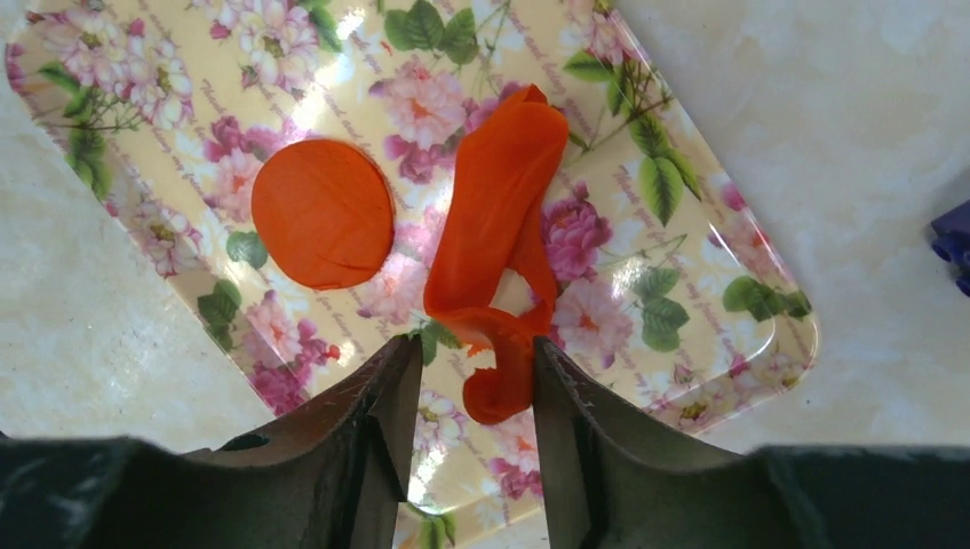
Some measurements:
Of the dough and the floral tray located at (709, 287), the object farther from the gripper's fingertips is the floral tray.
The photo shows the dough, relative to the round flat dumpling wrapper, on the right.
